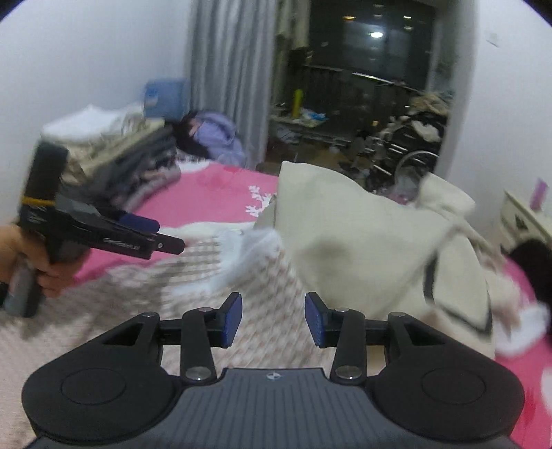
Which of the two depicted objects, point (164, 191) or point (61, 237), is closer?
point (61, 237)

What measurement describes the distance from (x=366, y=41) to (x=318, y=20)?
607 mm

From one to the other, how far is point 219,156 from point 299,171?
0.914 metres

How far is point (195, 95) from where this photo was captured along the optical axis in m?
1.348

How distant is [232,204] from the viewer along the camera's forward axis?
50.0cm

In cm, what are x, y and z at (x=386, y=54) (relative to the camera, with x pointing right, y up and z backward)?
(124.0, 207.9, -215.8)

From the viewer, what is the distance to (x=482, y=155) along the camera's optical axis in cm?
104.1

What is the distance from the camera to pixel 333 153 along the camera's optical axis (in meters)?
2.524

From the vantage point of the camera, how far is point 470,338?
0.186 meters

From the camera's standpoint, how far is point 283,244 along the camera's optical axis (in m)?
0.230

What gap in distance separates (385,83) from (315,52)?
884mm

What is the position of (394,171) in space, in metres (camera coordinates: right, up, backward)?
(0.889, 0.508, -1.748)

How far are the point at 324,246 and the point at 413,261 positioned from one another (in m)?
0.085

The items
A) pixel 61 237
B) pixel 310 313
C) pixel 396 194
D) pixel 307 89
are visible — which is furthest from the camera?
pixel 307 89

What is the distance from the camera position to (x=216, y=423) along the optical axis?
0.039 metres

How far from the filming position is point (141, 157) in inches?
17.45

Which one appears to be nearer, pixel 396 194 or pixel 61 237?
pixel 61 237

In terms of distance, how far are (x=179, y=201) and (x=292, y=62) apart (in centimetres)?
276.4

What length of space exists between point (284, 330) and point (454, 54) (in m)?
2.476

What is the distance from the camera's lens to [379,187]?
1871 mm

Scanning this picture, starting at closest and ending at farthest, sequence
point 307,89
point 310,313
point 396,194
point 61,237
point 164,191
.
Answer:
point 310,313, point 61,237, point 164,191, point 396,194, point 307,89

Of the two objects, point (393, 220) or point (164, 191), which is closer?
point (393, 220)

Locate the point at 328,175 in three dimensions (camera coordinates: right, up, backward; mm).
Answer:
(59, 71, -280)
